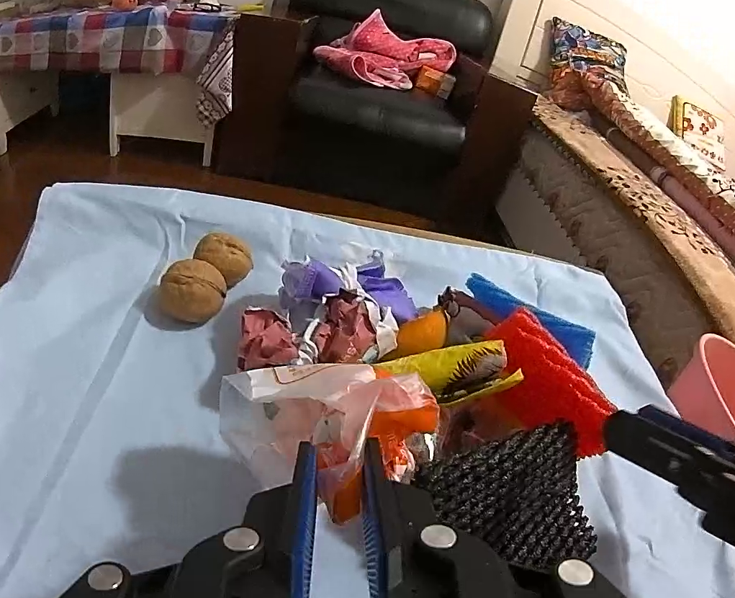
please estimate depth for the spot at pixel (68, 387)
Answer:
About 0.182 meters.
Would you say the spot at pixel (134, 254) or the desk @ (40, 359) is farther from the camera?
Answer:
The spot at pixel (134, 254).
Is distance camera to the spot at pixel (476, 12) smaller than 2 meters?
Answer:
Yes.
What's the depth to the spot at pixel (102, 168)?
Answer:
About 1.277 meters.
